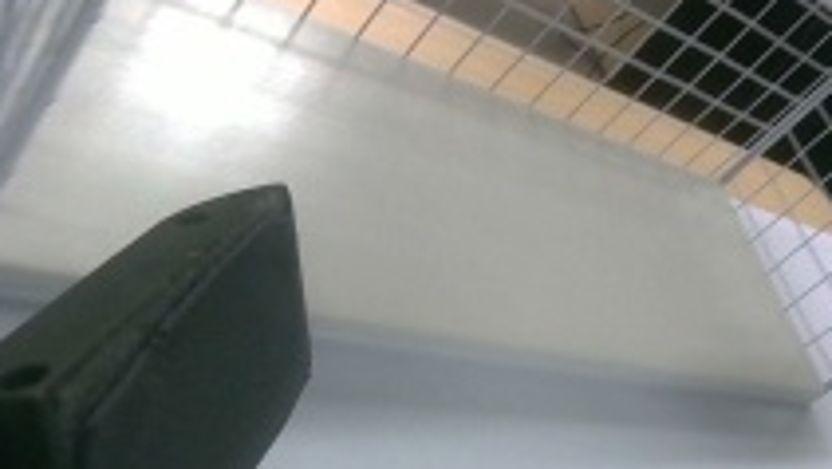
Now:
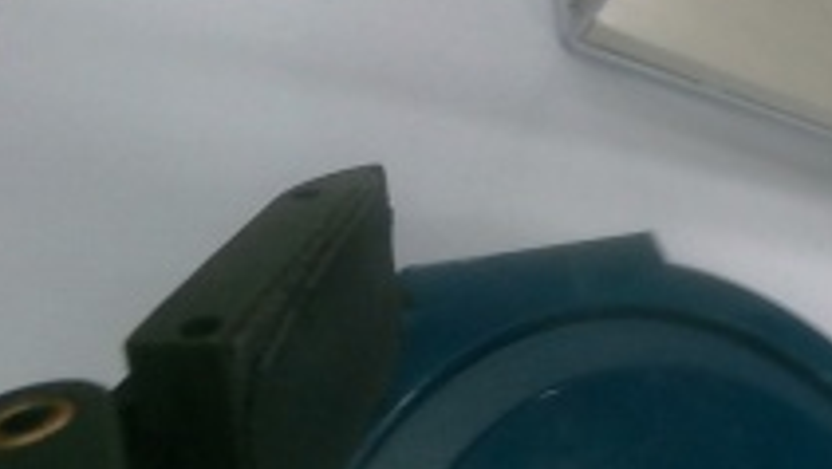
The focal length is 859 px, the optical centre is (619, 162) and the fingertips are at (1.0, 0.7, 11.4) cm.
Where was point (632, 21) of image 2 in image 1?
[46, 242]
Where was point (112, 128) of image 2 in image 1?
out of view
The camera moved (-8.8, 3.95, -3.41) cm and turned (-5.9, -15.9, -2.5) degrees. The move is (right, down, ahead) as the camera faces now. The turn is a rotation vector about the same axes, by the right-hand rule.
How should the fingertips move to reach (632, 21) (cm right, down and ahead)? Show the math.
In image 1: (46, 242)
Lens distortion: small
With the camera's turn undone = (46, 242) rotated by (5.9, 15.9, 2.5) degrees = (343, 131)
Disparity in x = 343 − 632 = -289 px
Pixels from centre = 343 − 619 = -276 px
Depth = (focal length × move right − pixels from centre × move ahead) ÷ disparity = (859 × (-8.8) − (-276) × (-3.41)) ÷ (-289) = (-7559.2 − 941.16) ÷ (-289) = -8500.36 ÷ (-289) = 29.4 cm
Right of the camera = (x − centre x) × depth ÷ focal length = (632 − 619) × 29.4 ÷ 859 = 0.4 cm
Down from the camera = (y − centre y) × depth ÷ focal length = (21 − 162) × 29.4 ÷ 859 = -4.8 cm
Offset = (right, down, depth) − fingertips = (0.4, -4.8, 29.4) − (1.0, 0.7, 11.4) = (-0.6, -5.5, 18.0) cm
Would the fingertips close on that exact spot? no
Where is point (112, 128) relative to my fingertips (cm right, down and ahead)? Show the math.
In image 1: out of view, so can't triangulate
Estimated depth ≈ 19.0 cm
Right of the camera = (x − centre x) × depth ÷ focal length = (112 − 619) × 19.0 ÷ 859 = -11.2 cm
Down from the camera = (y − centre y) × depth ÷ focal length = (128 − 162) × 19.0 ÷ 859 = -0.8 cm
Offset = (right, down, depth) − fingertips = (-11.2, -0.8, 19.0) − (1.0, 0.7, 11.4) = (-12.2, -1.5, 7.6) cm
Would the fingertips close on that exact spot? no
